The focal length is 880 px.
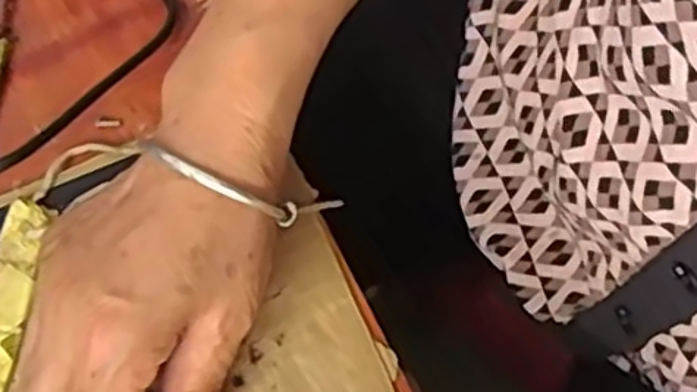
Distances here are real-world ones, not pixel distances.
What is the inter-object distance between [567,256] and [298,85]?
0.15 meters

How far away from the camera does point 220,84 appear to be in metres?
0.30

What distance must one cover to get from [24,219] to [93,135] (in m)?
0.04

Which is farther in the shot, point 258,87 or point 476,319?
point 476,319

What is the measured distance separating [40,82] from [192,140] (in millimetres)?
111

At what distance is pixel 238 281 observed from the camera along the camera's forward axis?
296 mm

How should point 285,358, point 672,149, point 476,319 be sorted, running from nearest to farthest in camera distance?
1. point 672,149
2. point 285,358
3. point 476,319

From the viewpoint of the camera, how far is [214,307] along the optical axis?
0.29m

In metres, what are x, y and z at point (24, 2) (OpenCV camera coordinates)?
(-0.139, -0.083, 0.386)

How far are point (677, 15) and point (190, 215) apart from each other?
161 mm

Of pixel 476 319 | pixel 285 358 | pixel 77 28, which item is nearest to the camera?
pixel 285 358

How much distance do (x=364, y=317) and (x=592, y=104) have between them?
0.395 ft

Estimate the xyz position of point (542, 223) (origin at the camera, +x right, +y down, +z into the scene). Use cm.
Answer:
(8.8, 1.3, 39.8)

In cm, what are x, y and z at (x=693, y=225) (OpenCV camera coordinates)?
(10.5, 0.9, 26.4)

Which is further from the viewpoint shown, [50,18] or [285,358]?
[50,18]

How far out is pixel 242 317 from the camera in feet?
0.99

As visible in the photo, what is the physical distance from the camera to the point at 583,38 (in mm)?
281

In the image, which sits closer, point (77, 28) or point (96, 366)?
point (96, 366)

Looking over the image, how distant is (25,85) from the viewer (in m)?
0.38

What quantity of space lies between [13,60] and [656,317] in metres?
0.28

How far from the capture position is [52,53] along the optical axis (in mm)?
380

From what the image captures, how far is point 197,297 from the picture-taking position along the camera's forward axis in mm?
287

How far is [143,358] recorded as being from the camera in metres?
0.28
